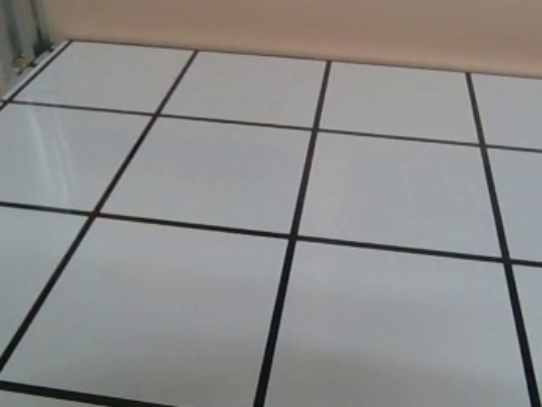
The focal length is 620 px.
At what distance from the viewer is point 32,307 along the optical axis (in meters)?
0.26

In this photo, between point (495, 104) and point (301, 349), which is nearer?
point (301, 349)

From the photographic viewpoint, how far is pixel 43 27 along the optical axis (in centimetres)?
50.9

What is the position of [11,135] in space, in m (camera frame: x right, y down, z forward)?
(-0.153, -0.040, 0.367)

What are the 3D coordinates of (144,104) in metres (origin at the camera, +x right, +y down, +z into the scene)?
(-0.081, -0.064, 0.397)

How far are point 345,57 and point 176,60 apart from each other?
13.4 centimetres

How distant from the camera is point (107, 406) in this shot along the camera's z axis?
0.733 feet

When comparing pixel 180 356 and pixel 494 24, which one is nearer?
pixel 180 356

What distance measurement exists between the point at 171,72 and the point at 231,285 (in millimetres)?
212

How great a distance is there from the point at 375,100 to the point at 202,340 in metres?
0.22

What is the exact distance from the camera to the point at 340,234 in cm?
29.9

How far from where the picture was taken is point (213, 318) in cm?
25.6

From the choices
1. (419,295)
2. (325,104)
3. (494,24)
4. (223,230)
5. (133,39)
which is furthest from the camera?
(133,39)

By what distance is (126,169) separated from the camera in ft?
1.11

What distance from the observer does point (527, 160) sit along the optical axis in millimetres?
349

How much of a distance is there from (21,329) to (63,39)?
1.099 ft

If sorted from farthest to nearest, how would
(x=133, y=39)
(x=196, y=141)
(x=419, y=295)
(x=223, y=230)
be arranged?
(x=133, y=39), (x=196, y=141), (x=223, y=230), (x=419, y=295)

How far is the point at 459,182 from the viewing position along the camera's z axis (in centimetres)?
33.2

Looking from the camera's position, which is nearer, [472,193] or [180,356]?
[180,356]

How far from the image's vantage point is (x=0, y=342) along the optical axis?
246 mm

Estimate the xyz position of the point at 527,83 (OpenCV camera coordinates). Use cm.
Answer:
(18.0, -8.4, 42.7)

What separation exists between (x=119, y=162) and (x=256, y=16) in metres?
0.20

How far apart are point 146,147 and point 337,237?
12.9 centimetres
